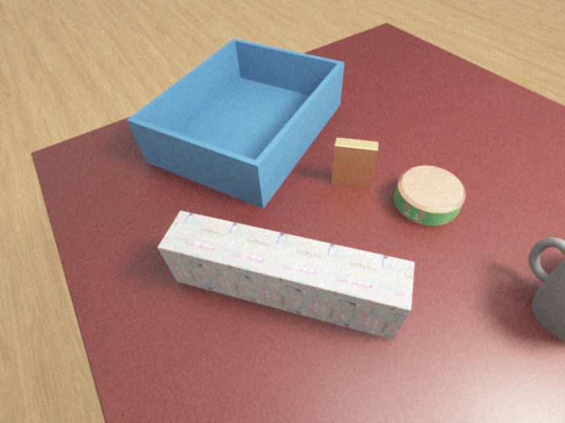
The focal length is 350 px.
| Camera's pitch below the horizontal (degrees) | 51° |
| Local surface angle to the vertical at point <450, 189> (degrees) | 90° |
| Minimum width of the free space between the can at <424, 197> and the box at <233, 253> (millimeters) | 110 millimetres |
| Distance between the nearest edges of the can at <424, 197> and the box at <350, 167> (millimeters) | 35 millimetres |
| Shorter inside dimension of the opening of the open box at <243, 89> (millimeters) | 203 millimetres |
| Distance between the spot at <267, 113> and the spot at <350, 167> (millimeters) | 211 millimetres |
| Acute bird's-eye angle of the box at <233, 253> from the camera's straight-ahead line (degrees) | 70° |
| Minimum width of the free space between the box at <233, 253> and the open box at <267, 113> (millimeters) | 84 millimetres |
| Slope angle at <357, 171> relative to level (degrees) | 90° |
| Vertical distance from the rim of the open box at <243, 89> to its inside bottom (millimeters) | 72 millimetres |
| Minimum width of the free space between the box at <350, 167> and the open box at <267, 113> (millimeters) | 60 millimetres |
